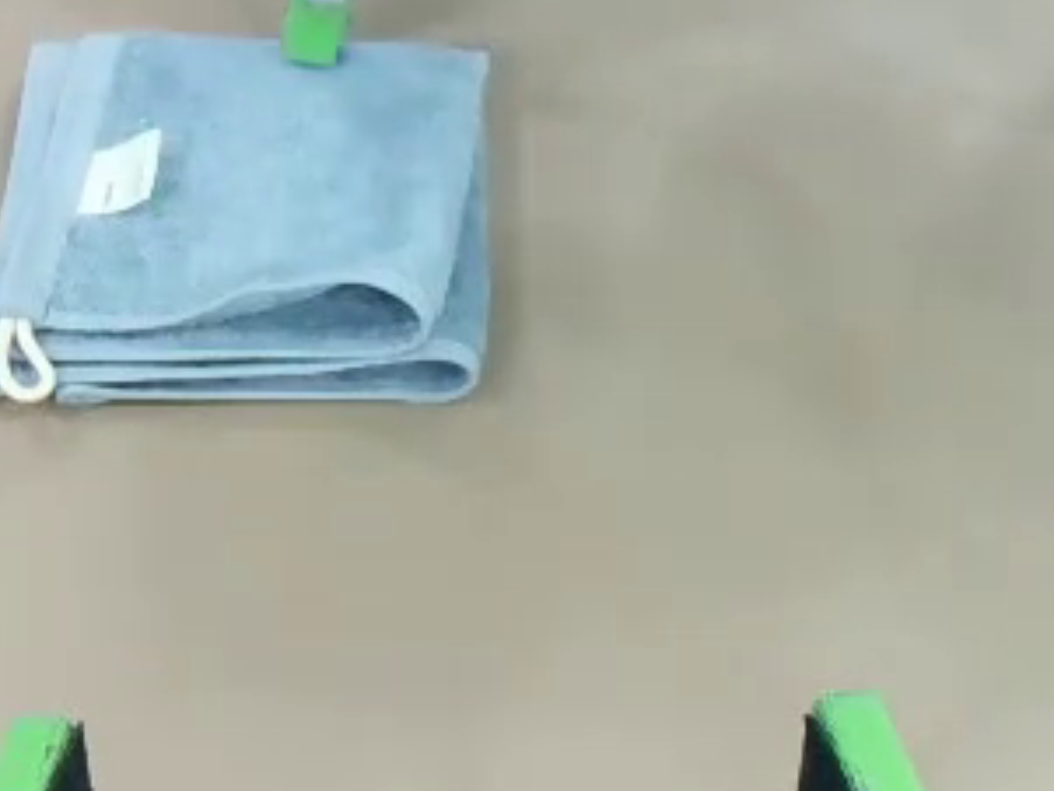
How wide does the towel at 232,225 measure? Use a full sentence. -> The true width of the towel at 232,225 is 18.8 centimetres.
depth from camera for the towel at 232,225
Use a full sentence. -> In camera coordinates, the towel at 232,225 has a depth of 46.3 centimetres.
